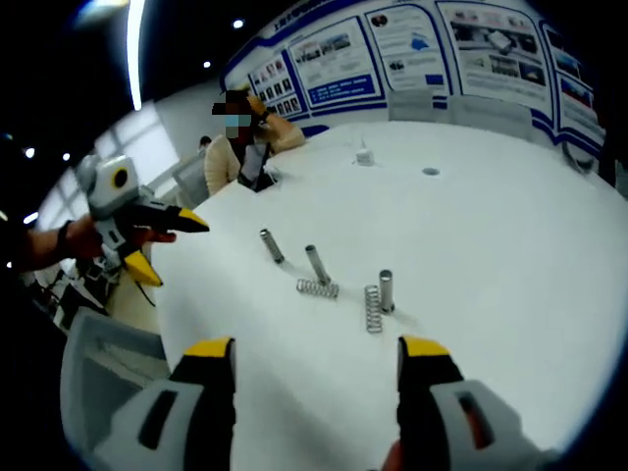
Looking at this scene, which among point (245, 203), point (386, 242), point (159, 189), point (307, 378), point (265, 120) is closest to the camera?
point (307, 378)

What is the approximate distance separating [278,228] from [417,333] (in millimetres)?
298

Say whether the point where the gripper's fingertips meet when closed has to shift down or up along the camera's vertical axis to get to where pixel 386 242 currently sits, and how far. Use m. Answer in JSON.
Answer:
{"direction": "up", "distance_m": 0.062}

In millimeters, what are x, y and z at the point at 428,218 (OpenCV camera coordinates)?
(171, -38, 283)

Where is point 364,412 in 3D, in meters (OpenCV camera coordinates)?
(0.040, 0.144, 0.128)

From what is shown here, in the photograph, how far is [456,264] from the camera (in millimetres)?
208

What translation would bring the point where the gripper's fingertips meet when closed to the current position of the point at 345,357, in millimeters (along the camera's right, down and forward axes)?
(23, 48, 49)

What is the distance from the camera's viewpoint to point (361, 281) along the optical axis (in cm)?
23.9

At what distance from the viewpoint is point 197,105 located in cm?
318.8

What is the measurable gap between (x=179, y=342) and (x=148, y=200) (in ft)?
0.697

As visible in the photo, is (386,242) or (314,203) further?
(314,203)

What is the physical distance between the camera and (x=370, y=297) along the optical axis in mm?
215

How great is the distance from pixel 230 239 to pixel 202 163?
3.588ft

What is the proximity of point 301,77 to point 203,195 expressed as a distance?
2229mm

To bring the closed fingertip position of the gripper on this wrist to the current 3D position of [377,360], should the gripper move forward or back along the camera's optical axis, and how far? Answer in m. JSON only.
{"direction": "forward", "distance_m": 0.037}

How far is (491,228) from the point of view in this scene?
0.225m

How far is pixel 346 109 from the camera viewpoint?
7.009 feet

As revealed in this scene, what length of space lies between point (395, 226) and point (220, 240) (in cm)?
35.5

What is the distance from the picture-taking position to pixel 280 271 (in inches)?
11.52

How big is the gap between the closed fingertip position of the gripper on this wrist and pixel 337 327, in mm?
83

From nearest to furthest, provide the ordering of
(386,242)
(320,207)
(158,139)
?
(386,242) → (320,207) → (158,139)

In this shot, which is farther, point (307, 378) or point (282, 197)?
point (282, 197)

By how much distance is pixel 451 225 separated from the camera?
257mm

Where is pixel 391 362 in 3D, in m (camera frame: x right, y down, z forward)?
(0.067, 0.109, 0.157)

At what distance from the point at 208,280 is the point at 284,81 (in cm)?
320.4

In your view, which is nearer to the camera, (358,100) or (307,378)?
(307,378)

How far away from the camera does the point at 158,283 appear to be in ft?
0.490
